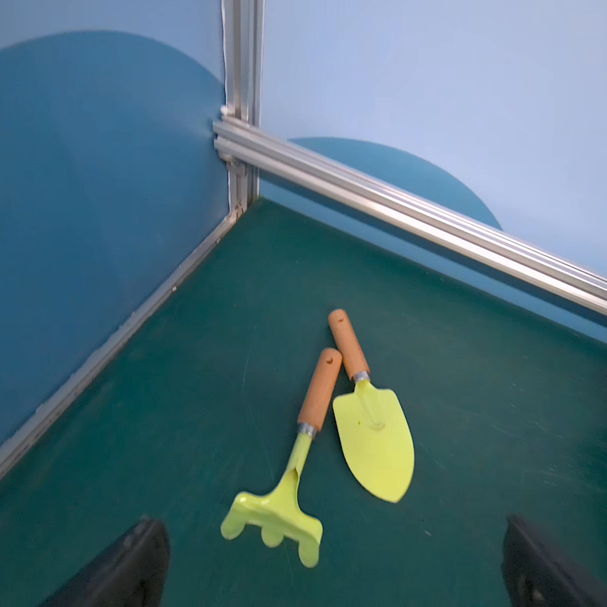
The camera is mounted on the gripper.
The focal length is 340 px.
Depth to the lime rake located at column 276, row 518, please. 0.255 metres
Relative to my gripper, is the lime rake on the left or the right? left
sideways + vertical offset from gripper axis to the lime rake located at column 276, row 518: left 0.045 metres, then down 0.147 metres
